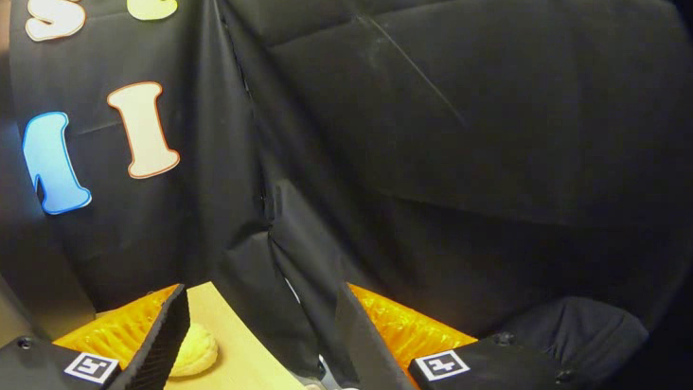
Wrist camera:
point (435,107) z-depth:
0.418 metres
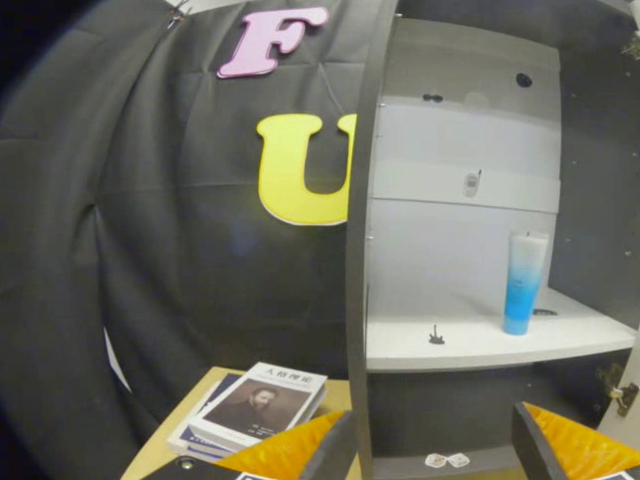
point (567,169) z-depth:
0.436 metres
